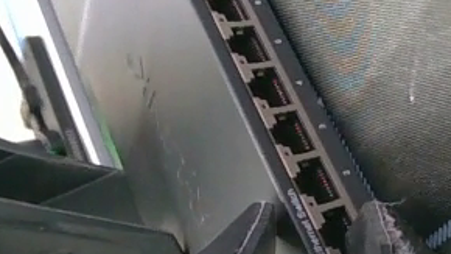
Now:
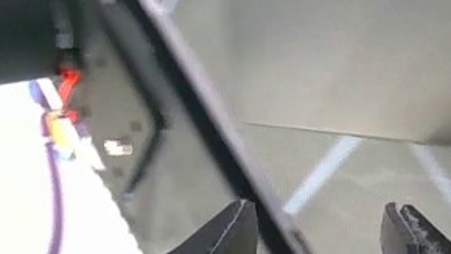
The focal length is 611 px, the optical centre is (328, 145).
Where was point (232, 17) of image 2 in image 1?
hidden
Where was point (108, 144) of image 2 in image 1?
out of view
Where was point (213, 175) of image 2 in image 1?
out of view
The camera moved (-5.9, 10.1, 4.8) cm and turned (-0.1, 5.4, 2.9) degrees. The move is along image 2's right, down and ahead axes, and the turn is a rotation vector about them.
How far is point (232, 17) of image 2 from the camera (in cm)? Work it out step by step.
Same point in image 1: hidden, so can't triangulate
Depth ≈ 22.8 cm
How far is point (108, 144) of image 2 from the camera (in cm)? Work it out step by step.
Same point in image 1: out of view, so can't triangulate
Depth ≈ 31.6 cm
